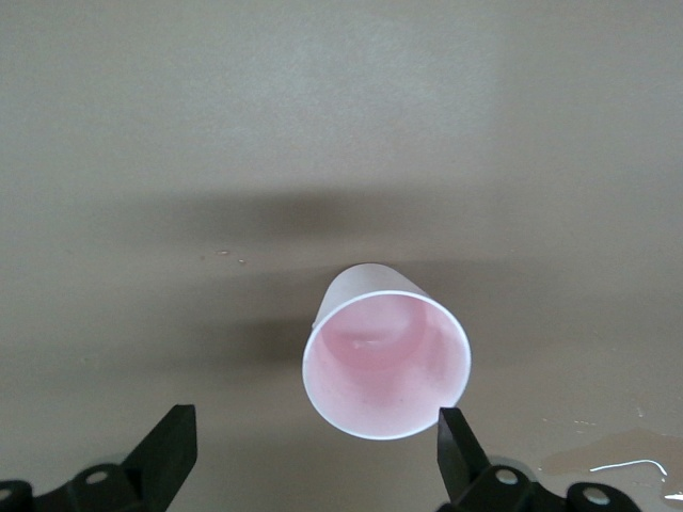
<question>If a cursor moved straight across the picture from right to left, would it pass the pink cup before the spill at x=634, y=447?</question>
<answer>no</answer>
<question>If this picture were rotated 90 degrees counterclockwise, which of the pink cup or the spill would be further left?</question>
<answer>the pink cup</answer>
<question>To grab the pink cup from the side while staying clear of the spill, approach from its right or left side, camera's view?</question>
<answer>left</answer>
